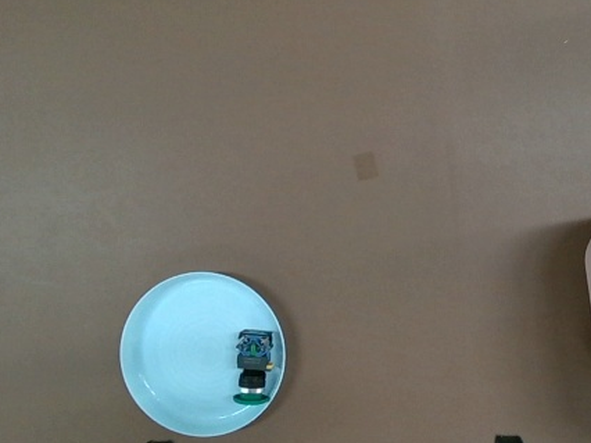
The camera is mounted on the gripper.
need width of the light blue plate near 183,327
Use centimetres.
18 cm
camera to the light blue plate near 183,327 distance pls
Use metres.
0.61 m
